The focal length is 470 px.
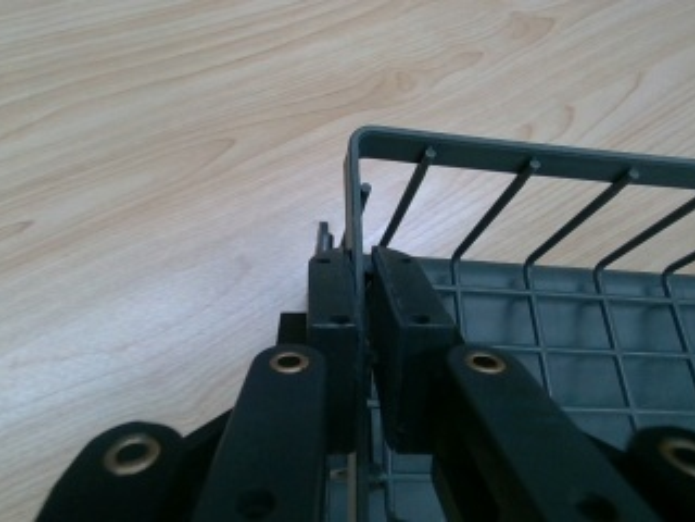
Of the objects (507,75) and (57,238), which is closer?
(57,238)

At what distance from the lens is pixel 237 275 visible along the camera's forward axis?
202 mm

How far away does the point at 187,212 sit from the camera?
211mm

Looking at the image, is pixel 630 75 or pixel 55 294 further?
pixel 630 75

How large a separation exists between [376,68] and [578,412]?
201 millimetres

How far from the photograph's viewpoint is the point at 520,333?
18.8cm

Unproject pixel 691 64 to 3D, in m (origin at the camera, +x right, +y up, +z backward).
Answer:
(0.221, 0.127, -0.320)

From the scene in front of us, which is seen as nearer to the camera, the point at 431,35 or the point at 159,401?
the point at 159,401

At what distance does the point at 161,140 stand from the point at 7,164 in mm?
70

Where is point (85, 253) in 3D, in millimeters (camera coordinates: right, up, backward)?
(-112, 3, -193)

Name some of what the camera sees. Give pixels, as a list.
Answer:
- rack [557, 164]

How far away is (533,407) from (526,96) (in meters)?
0.26

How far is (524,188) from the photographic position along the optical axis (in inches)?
9.85

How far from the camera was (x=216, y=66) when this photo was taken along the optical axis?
251 millimetres

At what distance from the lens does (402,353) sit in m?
0.08

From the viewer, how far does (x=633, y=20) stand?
0.33 meters

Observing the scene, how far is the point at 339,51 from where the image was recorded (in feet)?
0.89

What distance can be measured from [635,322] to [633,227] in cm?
7.4
